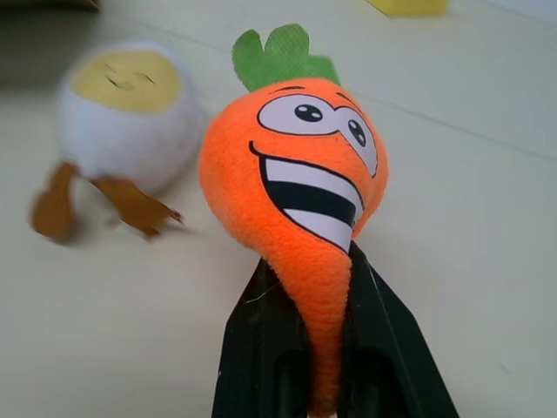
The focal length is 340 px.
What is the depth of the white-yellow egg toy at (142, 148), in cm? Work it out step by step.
Physical size ≈ 6.1 cm
Opposite edges: (60, 131), (189, 159)
Size in the image = √((189 − 60)² + (159 − 131)²) = 132 px
Depth = focal length × physical size / size in the image = 340 × 6.1 / 132 = 15.7 cm
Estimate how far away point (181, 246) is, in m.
0.158
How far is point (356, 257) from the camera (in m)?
0.078
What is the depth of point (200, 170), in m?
0.099
